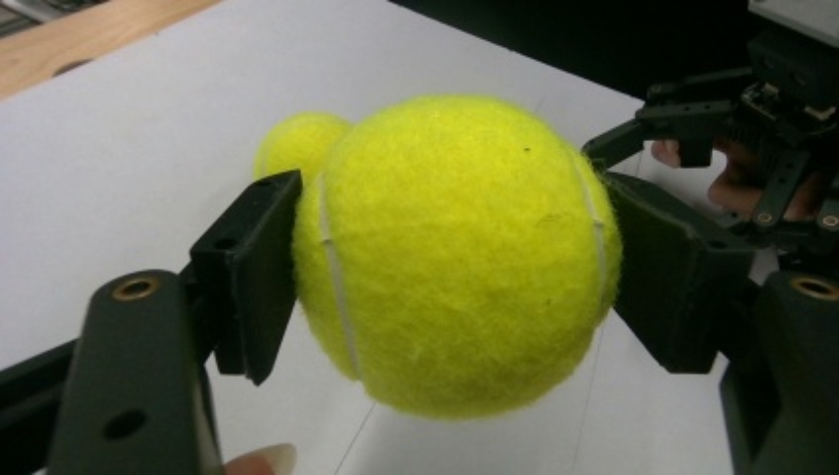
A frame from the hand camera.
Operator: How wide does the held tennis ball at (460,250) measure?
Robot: 6.7 cm.
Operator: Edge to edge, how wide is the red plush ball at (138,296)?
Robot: Not found.
